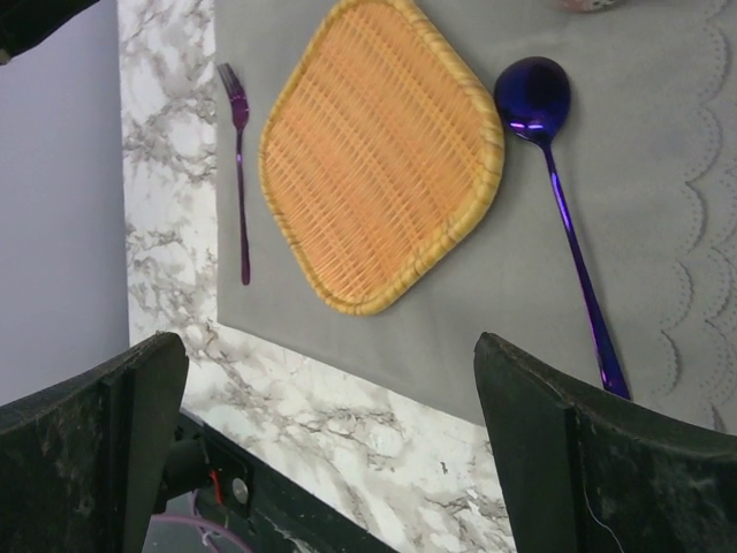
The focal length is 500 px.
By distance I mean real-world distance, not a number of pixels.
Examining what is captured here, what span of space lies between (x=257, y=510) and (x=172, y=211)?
0.38m

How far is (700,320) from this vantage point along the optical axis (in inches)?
9.70

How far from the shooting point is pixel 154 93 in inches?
24.93

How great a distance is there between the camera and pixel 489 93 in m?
0.31

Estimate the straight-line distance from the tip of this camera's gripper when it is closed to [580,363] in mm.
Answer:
195

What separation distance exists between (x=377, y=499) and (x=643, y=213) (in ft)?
1.00

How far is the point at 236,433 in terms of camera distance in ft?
1.87

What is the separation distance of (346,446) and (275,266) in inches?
6.92

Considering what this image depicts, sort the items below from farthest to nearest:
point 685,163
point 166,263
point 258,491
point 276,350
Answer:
1. point 166,263
2. point 258,491
3. point 276,350
4. point 685,163

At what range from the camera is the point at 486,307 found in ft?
1.07

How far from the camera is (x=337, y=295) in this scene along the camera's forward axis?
0.39m

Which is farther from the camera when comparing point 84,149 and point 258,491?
point 84,149

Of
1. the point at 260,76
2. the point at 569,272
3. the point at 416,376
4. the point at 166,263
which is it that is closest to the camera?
the point at 569,272

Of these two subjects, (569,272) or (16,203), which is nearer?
(569,272)

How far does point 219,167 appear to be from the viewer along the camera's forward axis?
542mm

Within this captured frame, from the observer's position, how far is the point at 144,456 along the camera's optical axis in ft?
0.38

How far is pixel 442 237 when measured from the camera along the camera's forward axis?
317 mm

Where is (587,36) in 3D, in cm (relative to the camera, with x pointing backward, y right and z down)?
(-27.0, 11.6, -12.8)

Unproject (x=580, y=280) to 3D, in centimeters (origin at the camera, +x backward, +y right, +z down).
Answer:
(-28.0, 11.7, 0.2)

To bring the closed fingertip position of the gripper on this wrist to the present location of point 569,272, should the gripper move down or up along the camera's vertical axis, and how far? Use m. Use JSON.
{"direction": "up", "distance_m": 0.022}

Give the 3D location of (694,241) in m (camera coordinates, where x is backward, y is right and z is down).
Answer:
(-0.244, 0.156, -0.017)

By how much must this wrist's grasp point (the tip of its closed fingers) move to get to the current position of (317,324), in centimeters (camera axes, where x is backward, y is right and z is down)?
(-28.0, -3.2, 2.1)

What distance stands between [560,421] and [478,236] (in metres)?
0.24

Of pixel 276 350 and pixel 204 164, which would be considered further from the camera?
pixel 204 164

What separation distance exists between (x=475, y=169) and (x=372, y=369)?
17.2cm

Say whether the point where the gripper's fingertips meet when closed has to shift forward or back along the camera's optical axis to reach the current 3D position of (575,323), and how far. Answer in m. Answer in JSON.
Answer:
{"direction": "forward", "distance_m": 0.141}

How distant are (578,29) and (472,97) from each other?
0.06 metres
